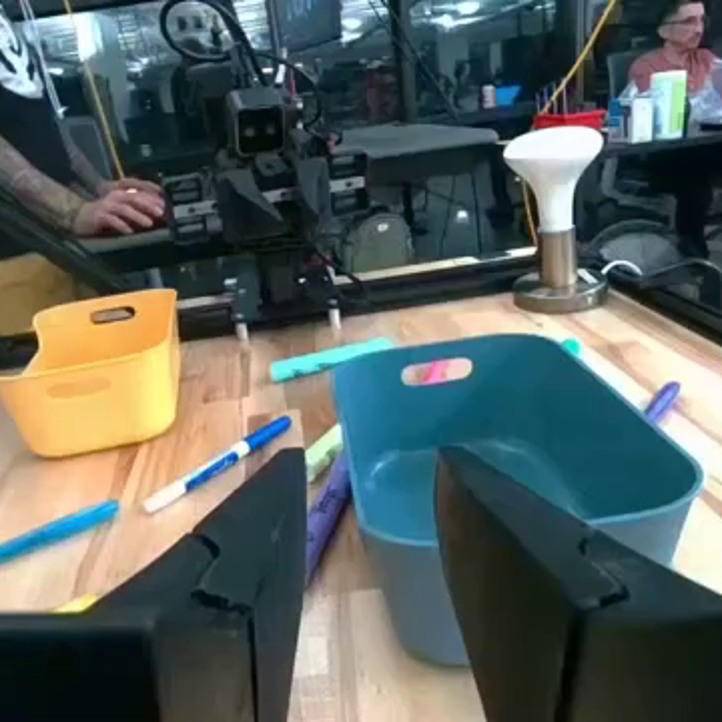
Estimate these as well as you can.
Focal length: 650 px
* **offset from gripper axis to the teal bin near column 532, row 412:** 0.127 metres right; 0.120 metres down
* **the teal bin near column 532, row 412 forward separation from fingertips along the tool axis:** 0.282 metres
